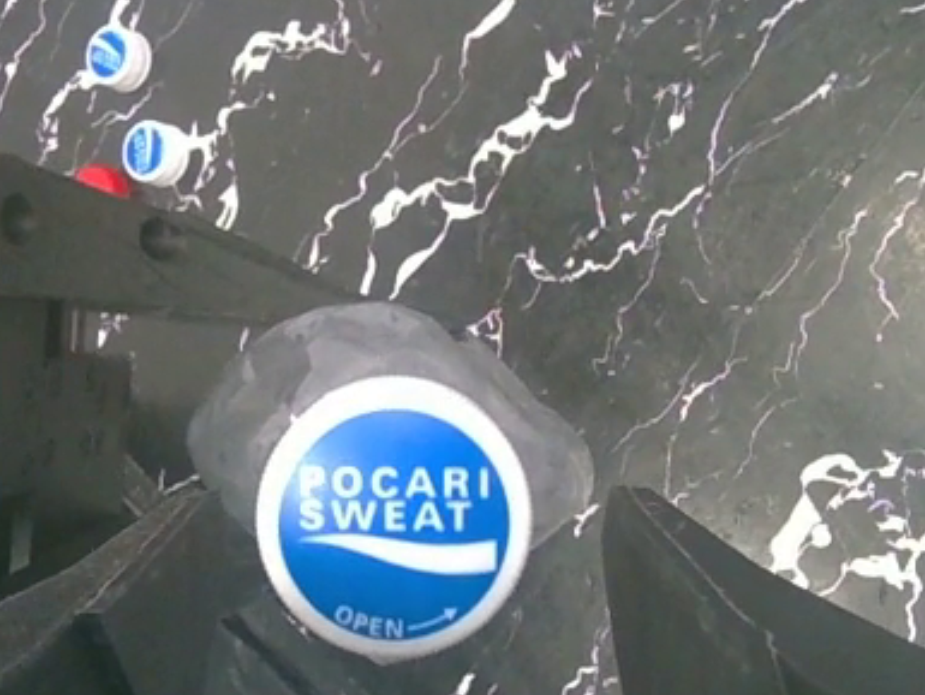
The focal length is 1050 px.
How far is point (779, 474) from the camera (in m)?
0.397
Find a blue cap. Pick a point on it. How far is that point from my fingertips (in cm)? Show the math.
Where the fingertips would meet: pixel (413, 505), depth ≈ 14.9 cm
Blue cap: pixel (392, 499), depth ≈ 11.1 cm
Ahead = object depth − fingertip depth = 11.1 − 14.9 = -3.8 cm
Right of the fingertips ≈ -0.2 cm
Down from the fingertips ≈ -0.5 cm
Distance = √(ahead² + right² + down²) = √((-3.8)² + (-0.2)² + (-0.5)²) = 3.8 cm
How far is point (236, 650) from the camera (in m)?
0.503
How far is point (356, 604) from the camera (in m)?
0.111
